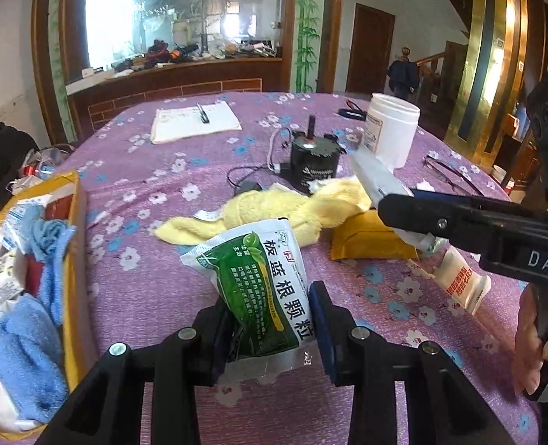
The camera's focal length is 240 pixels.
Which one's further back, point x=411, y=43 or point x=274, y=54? Point x=411, y=43.
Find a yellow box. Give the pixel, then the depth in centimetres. x=76, y=259, 15.3 centimetres
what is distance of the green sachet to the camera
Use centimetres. Around 10.2 centimetres.
